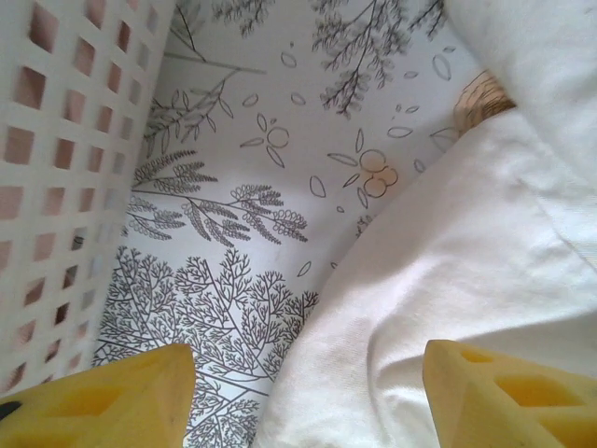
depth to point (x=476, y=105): 132 millimetres.
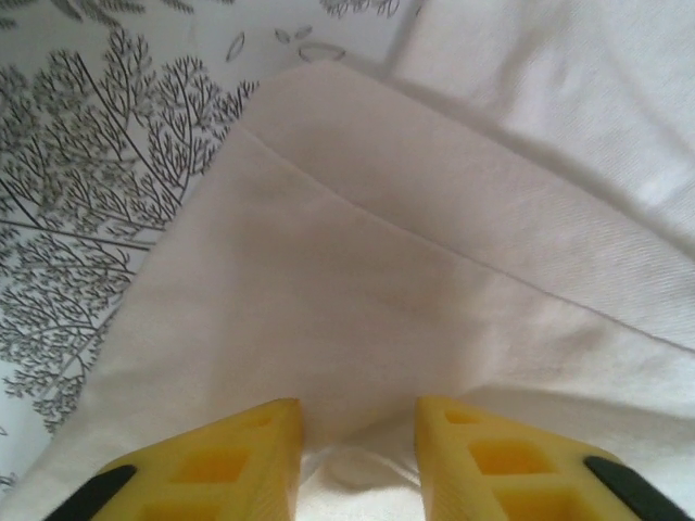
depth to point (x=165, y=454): 68 millimetres.
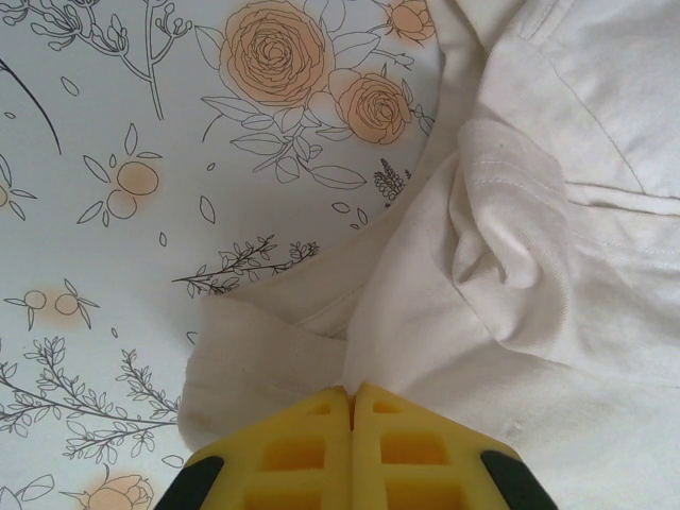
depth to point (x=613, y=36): 168 millimetres.
